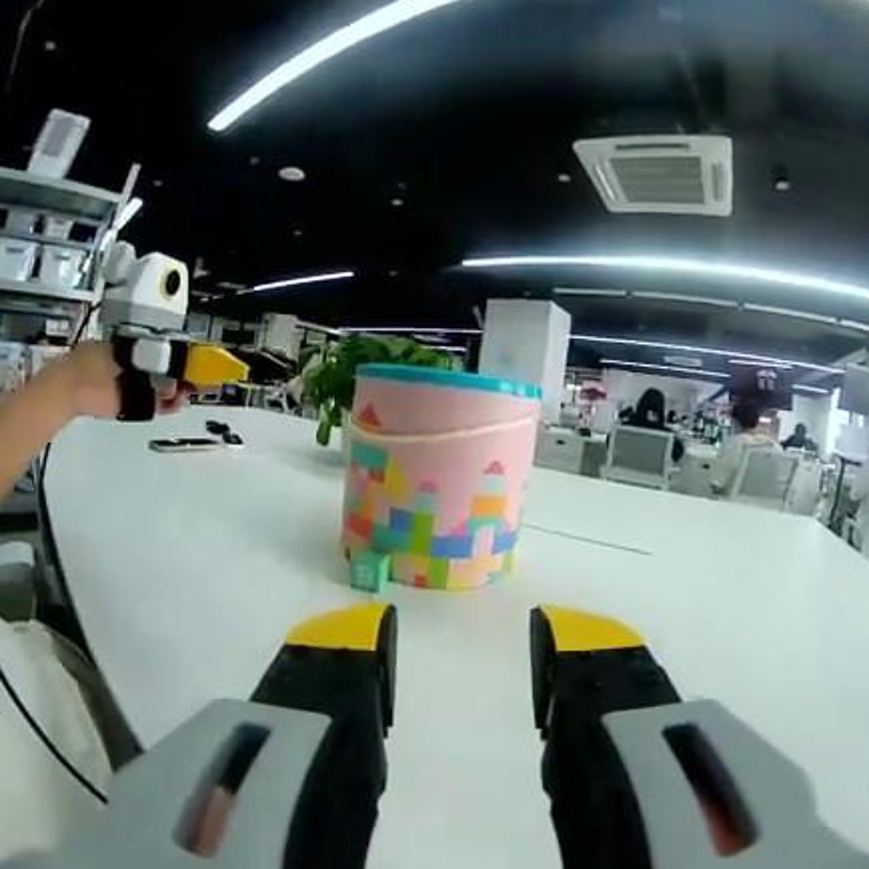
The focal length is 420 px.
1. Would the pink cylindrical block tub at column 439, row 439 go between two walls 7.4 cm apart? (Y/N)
N
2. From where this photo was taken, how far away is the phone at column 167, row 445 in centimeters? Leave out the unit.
75.0
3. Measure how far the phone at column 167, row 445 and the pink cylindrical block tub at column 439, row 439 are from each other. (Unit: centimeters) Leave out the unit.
70.3
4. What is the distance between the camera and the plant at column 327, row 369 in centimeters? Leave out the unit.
84.2
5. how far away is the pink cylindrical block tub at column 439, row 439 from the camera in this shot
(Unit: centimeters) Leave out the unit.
36.4
